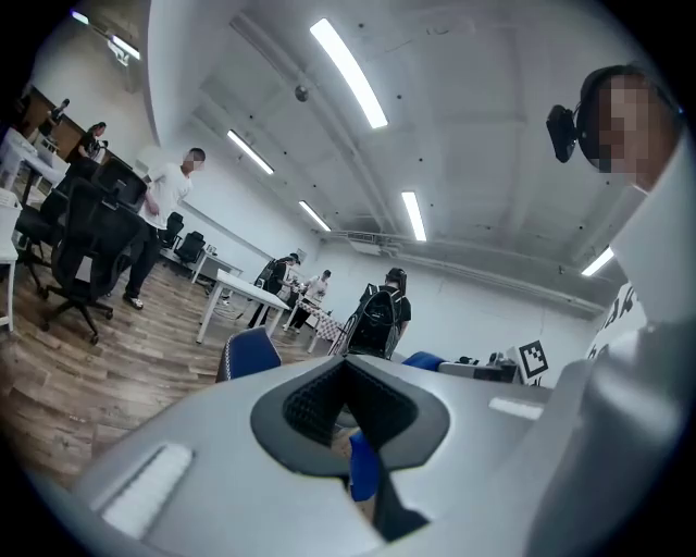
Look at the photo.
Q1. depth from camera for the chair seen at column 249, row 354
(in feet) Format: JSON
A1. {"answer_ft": 1.6}

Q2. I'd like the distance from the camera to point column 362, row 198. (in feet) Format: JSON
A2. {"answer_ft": 11.7}

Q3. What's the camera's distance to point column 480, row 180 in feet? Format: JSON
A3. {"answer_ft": 6.7}

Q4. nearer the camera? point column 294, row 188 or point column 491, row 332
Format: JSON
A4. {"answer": "point column 491, row 332"}

